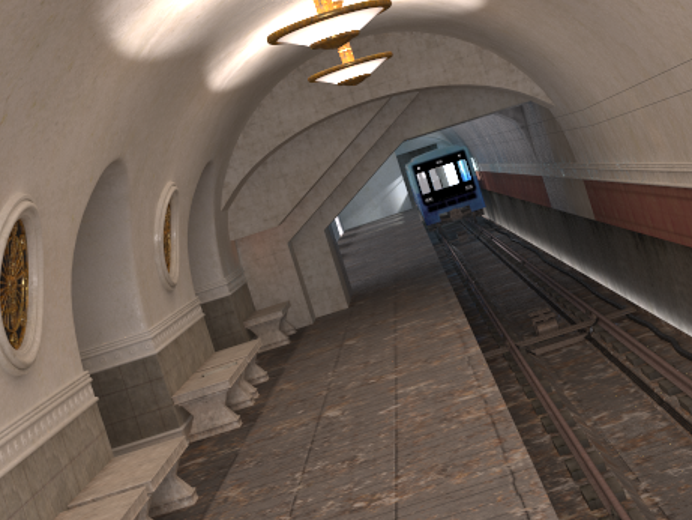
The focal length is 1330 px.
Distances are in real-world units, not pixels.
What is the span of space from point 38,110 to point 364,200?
49.0 m

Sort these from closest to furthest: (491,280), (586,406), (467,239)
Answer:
1. (586,406)
2. (491,280)
3. (467,239)

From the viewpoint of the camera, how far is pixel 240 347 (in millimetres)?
16260

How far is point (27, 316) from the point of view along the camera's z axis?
9.48 metres

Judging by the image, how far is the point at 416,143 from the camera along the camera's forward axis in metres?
58.7

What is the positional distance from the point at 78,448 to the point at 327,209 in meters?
12.7

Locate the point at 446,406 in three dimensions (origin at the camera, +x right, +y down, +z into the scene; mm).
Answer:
(847, 1227, 11198)

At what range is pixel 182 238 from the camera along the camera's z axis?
16376mm

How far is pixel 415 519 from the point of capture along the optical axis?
8.04m

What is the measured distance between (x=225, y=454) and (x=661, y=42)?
534 cm

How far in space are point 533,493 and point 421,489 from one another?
1138 mm

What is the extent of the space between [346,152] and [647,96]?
885 cm

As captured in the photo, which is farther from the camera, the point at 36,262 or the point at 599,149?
the point at 599,149

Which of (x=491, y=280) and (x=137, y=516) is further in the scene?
(x=491, y=280)

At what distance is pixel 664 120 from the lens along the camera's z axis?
512 inches

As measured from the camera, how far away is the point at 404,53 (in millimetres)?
19681

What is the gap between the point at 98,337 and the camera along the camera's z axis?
13.5m

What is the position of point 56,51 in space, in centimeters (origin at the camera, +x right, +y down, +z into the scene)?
(-183, -132, 847)

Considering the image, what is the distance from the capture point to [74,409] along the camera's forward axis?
33.3ft

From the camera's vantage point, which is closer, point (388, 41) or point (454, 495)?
point (454, 495)

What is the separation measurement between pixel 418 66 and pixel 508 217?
21438mm

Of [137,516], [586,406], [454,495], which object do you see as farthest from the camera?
[586,406]

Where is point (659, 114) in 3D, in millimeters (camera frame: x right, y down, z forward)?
(3109, -1435, 13059)
